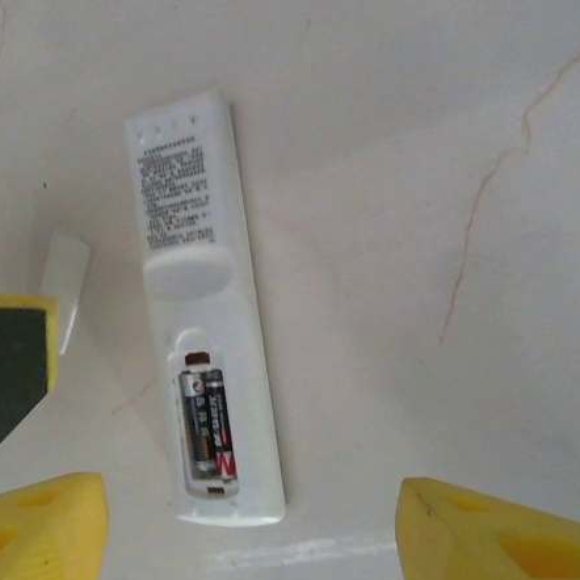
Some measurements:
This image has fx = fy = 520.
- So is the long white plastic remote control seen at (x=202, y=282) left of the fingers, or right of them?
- Going by the photo, left.
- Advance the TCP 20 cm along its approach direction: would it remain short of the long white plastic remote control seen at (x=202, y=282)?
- nope
